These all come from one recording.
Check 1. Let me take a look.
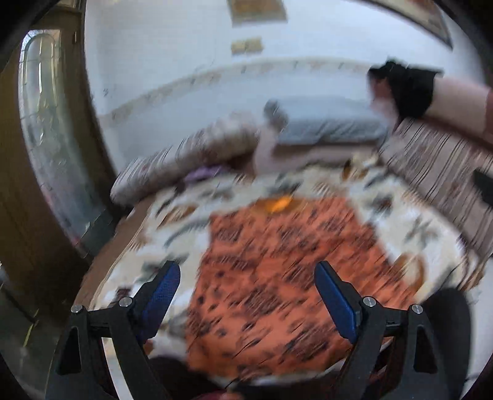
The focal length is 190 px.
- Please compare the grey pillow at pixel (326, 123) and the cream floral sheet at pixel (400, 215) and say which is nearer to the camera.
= cream floral sheet
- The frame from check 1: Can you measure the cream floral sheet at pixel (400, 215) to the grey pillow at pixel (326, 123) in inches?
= 19.1
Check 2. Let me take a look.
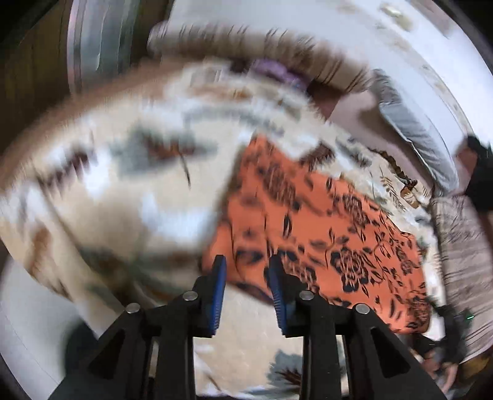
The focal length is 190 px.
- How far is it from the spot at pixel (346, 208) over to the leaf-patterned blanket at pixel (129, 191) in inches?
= 13.2
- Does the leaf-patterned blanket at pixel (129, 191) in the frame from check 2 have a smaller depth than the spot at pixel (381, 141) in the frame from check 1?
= yes
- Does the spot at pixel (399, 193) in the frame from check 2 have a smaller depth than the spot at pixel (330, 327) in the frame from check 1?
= no
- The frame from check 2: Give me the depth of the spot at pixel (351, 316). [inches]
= 2.5
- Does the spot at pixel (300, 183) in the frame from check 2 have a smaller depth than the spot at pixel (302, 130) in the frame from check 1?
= yes
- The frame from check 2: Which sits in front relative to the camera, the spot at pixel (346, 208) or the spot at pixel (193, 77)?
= spot at pixel (346, 208)
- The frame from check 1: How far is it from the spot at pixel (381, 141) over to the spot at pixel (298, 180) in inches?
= 21.1
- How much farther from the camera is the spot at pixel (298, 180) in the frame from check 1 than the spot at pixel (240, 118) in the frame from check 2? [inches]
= 16.2
